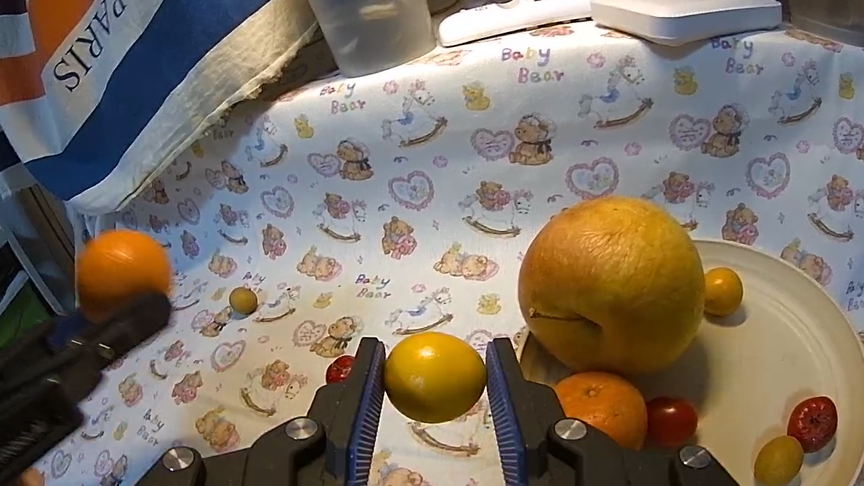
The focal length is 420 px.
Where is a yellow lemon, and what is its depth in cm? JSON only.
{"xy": [435, 377], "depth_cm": 11.9}
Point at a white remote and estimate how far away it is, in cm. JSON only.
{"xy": [513, 17], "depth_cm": 26.1}
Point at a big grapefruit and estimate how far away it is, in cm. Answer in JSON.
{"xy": [613, 283], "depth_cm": 14.7}
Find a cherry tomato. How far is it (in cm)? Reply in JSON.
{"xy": [670, 420], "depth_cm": 14.8}
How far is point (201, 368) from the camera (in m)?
0.287
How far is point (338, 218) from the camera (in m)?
0.349
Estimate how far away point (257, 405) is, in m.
0.246
